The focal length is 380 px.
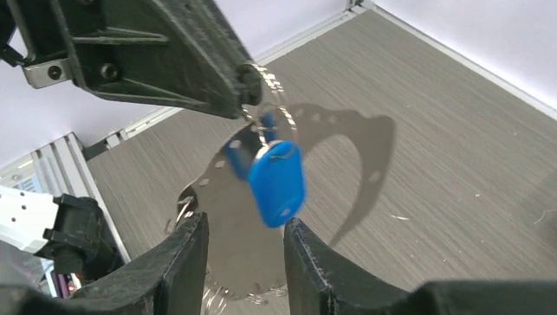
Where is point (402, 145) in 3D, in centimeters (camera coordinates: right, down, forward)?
(20.8, -1.9, 65.1)

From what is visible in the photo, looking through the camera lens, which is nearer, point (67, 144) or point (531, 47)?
point (531, 47)

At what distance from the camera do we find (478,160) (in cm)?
62.2

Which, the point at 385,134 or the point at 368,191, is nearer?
the point at 368,191

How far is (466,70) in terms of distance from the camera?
2.454ft

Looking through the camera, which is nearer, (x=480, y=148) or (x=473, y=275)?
(x=473, y=275)

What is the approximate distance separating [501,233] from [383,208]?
0.163 metres

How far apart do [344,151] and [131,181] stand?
379 millimetres

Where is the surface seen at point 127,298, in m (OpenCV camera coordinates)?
(-0.028, 0.027, 0.067)

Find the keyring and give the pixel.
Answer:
(186,206)

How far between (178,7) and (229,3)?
69.4 cm

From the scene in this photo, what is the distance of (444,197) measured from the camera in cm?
58.5

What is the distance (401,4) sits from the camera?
857 mm

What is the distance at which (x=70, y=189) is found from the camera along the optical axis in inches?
25.63

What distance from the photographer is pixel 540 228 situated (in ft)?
1.788

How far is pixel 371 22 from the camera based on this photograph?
86.4cm

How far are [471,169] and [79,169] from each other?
68.2cm

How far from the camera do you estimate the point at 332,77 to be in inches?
30.15
